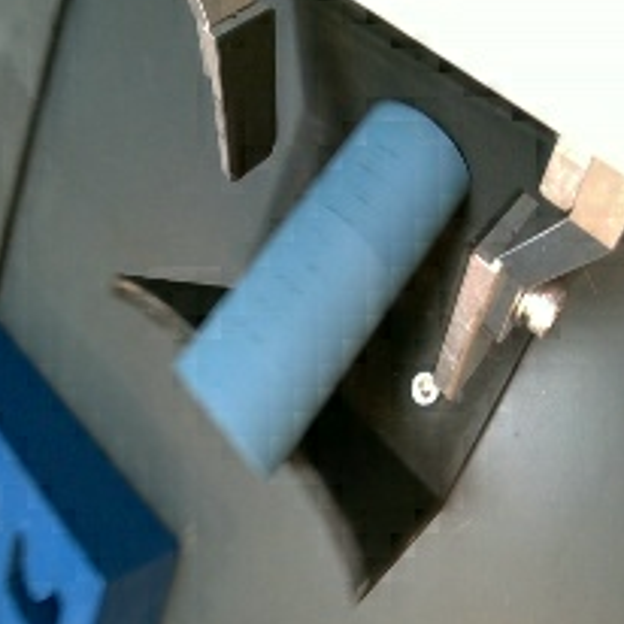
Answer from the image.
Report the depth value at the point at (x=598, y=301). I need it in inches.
Its depth is about 6.3 in.
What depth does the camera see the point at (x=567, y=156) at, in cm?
It's 9.3 cm away.
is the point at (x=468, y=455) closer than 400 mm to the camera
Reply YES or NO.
YES
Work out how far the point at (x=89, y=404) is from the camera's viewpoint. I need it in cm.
Close to 30.3 cm.
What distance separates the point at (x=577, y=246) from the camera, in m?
It's 0.094 m away.
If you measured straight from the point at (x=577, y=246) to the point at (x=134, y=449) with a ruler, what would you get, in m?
About 0.255 m.
